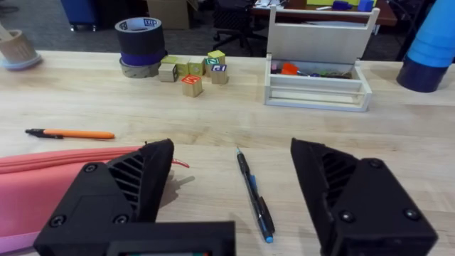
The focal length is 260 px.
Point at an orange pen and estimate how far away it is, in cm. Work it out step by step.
Position in the image: (52, 134)
Edges: (25, 132), (113, 136)
Apparent size = √((113 − 25)² + (136 − 132)²) = 88 px
Physical size ≈ 14.6 cm
Distance = focal length × physical size / apparent size = 260 × 14.6 / 88 = 43.1 cm
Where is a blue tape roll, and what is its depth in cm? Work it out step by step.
Position in the image: (147, 60)
Edges: (122, 59), (164, 56)
Apparent size = √((164 − 122)² + (59 − 56)²) = 42 px
Physical size ≈ 8.5 cm
Distance = focal length × physical size / apparent size = 260 × 8.5 / 42 = 52.6 cm
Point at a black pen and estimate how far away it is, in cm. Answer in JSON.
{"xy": [259, 206], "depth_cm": 31.3}
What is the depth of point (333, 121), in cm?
44.7
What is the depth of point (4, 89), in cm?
53.0
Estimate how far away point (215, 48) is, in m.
2.578
